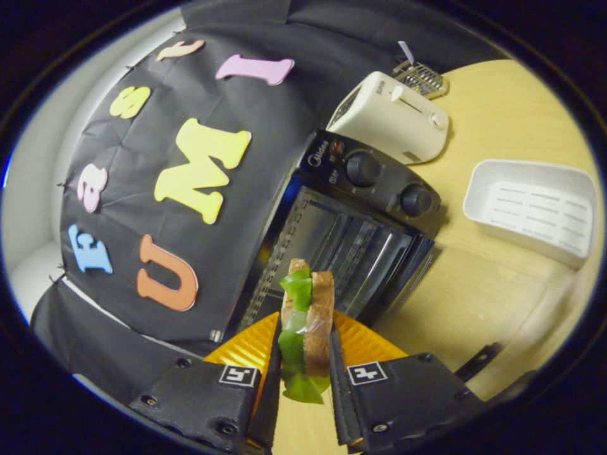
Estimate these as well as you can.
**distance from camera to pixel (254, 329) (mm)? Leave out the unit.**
110

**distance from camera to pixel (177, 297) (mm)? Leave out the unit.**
616

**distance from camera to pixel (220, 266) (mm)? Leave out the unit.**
617

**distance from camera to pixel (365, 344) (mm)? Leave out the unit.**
89

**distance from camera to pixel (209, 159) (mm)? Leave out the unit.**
572

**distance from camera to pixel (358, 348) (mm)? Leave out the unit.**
86

